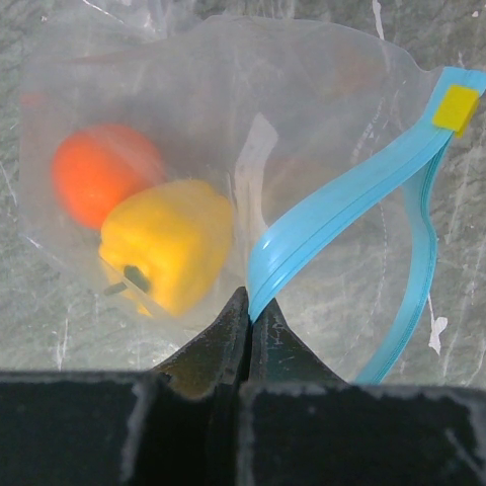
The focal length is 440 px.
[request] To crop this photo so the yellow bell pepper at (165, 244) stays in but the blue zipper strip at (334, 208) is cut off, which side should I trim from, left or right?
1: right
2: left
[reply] 1
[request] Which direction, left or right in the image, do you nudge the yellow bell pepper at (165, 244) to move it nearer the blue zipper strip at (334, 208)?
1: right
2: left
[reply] 1
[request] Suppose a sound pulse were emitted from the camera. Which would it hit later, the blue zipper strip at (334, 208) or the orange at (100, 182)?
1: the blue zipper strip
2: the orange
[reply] 2
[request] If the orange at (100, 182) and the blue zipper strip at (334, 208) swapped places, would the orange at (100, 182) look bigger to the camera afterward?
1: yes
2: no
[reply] 1
